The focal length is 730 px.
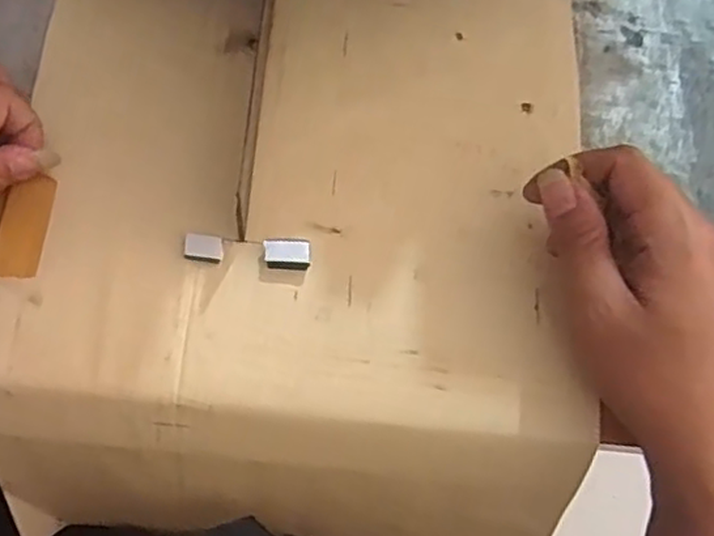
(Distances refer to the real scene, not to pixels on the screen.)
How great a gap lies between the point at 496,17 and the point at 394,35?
64 millimetres

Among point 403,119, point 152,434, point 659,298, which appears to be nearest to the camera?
point 659,298

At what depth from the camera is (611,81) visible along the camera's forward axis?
444 millimetres

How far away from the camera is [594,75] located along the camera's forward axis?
44.4 cm

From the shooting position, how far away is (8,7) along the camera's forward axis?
0.418 metres

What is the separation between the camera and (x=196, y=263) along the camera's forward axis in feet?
1.206

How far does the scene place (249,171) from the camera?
1.286ft

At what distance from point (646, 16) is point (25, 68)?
0.373 m

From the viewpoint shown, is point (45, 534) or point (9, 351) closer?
point (9, 351)

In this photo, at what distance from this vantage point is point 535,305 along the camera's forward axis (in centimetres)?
38.2

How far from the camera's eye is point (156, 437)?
35.9cm

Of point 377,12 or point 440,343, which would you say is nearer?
point 440,343

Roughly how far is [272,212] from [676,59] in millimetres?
263

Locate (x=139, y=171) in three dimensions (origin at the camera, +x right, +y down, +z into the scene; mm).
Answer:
(-116, -51, 379)

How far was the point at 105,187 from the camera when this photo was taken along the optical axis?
1.223ft

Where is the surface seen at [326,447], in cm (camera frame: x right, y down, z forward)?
(-1.6, 9.0, 36.8)

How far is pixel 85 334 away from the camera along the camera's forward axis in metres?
0.349

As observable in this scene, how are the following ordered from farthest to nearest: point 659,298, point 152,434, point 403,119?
point 403,119, point 152,434, point 659,298

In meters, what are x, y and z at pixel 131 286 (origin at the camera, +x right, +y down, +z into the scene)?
(-0.114, 0.010, 0.359)

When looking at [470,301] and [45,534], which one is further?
[45,534]

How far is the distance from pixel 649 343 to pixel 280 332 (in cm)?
16.5

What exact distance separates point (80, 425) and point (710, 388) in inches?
11.28

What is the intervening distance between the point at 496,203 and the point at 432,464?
141 mm
